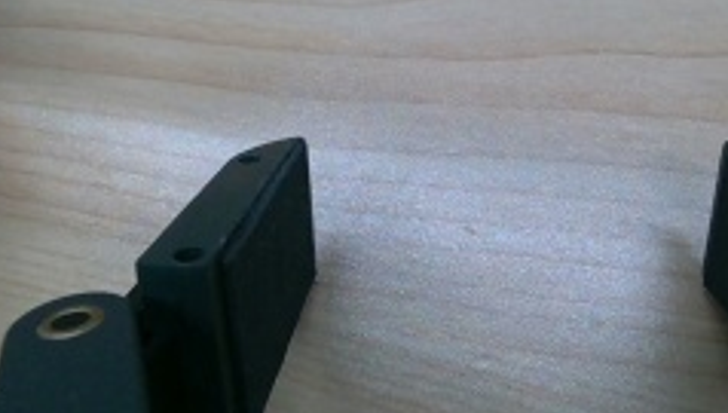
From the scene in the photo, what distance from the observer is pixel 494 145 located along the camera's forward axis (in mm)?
112

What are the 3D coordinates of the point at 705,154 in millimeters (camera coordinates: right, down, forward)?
(58, -9, 106)

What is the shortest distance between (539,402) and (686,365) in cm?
2.2

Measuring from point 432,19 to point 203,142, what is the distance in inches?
1.89

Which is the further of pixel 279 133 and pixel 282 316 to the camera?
pixel 279 133

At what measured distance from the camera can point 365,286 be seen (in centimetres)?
10.4

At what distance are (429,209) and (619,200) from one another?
0.031 meters

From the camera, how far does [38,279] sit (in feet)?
0.367

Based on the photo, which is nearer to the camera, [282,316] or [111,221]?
[282,316]

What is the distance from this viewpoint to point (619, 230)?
10.2cm

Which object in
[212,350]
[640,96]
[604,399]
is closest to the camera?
[212,350]

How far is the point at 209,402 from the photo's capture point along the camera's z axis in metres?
0.070

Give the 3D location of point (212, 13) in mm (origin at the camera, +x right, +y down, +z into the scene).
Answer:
(-29, -38, 132)

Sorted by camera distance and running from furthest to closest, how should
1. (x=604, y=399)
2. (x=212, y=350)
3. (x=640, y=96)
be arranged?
(x=640, y=96) → (x=604, y=399) → (x=212, y=350)

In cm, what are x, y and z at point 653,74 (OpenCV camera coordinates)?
(5.3, -2.4, 11.4)

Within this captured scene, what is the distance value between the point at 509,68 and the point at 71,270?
8.0cm

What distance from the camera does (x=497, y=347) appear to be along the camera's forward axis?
0.097 m

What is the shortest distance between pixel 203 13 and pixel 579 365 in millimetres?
95

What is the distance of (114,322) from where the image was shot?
66mm

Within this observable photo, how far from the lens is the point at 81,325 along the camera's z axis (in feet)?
0.227

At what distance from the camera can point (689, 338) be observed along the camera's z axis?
94 millimetres

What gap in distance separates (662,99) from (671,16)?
0.020 metres

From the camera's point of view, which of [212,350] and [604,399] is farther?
[604,399]
